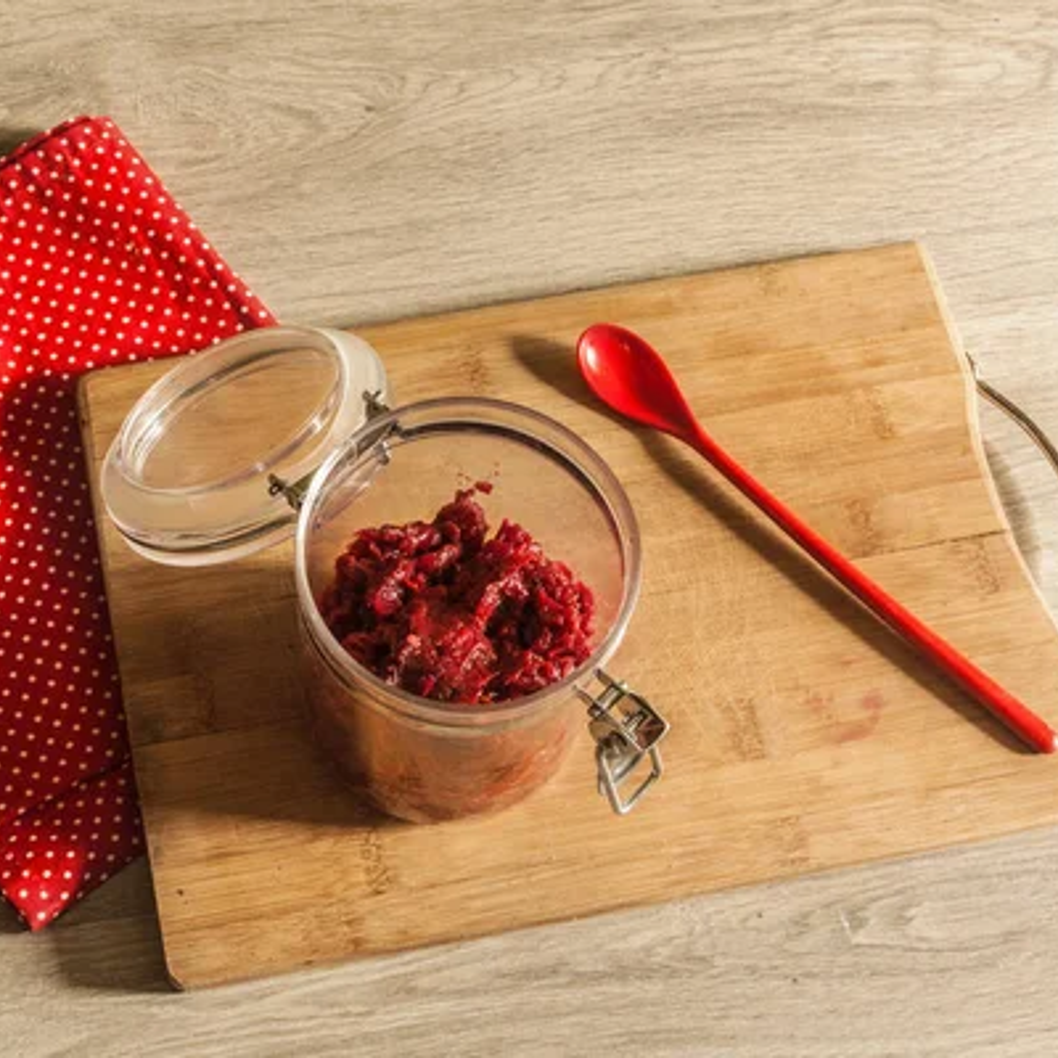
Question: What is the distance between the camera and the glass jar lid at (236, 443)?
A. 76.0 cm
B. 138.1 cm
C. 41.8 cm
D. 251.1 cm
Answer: A

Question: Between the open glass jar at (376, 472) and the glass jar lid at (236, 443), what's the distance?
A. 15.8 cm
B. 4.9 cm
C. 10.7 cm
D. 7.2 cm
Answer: B

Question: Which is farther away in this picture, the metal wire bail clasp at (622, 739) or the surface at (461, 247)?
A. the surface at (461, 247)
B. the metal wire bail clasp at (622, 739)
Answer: A

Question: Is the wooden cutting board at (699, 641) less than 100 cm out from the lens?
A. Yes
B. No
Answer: A

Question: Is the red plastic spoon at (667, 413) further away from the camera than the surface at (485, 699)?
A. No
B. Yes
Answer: B

